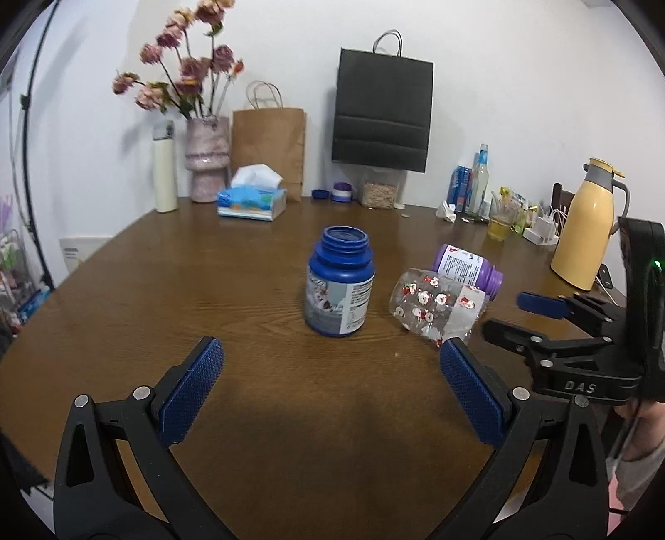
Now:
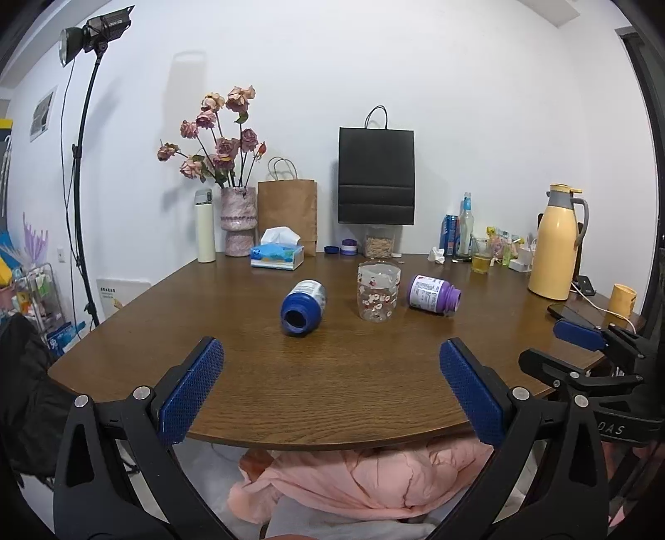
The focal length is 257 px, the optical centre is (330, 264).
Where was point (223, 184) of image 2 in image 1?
[190, 114]
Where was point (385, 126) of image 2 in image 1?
[398, 54]
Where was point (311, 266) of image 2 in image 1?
[294, 215]
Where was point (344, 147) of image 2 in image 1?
[346, 72]
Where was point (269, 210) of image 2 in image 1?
[245, 145]
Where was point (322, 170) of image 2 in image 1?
[314, 99]
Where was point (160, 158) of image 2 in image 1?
[116, 91]
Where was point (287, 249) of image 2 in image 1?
[264, 193]
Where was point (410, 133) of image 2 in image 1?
[429, 65]
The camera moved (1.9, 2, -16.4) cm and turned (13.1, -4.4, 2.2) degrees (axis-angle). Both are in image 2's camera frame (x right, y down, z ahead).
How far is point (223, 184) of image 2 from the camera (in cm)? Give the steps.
Same point in image 1: (190, 114)
Lens distortion: too large to triangulate
Depth by eye: about 79.0 cm
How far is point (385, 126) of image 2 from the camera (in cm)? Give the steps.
Same point in image 1: (398, 54)
Lens distortion: too large to triangulate
Depth by eye: about 84.4 cm
